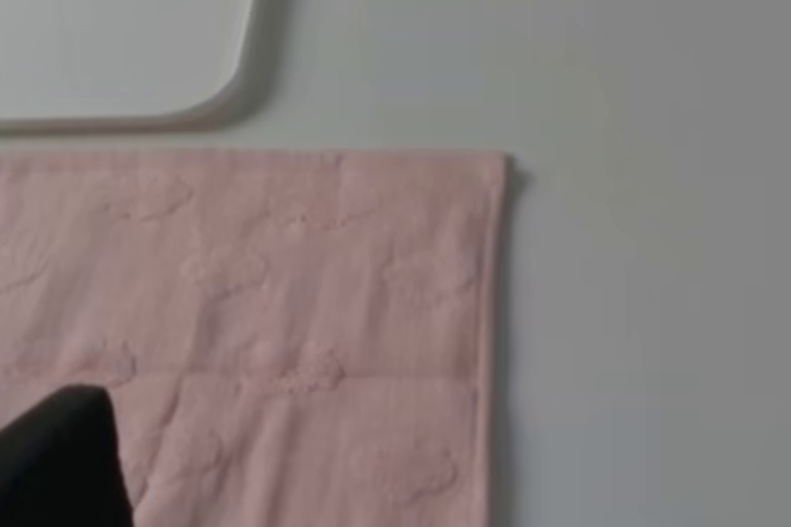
- The pink towel at [277, 314] sits on which side of the fingers, left or right?
= left
- how much further forward from fingertips to the pink towel at [277, 314]
Answer in centimeters. Digits only.
= 26.4
